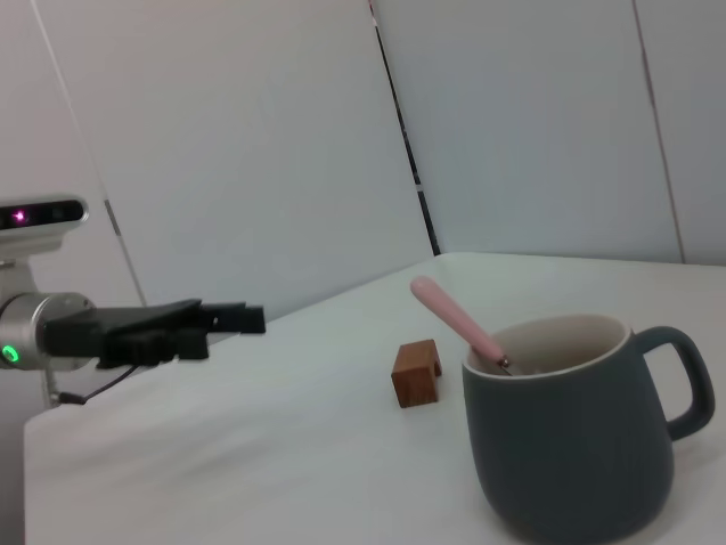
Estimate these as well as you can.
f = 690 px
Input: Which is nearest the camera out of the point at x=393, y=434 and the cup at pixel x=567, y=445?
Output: The cup at pixel x=567, y=445 is closer.
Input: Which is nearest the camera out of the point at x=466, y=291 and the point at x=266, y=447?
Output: The point at x=266, y=447 is closer.
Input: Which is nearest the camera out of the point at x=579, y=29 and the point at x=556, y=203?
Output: The point at x=579, y=29 is closer.
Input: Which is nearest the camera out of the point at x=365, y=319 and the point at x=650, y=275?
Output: The point at x=650, y=275 is closer.
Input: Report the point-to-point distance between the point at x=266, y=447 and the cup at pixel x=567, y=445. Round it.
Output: Estimated: 27 cm.
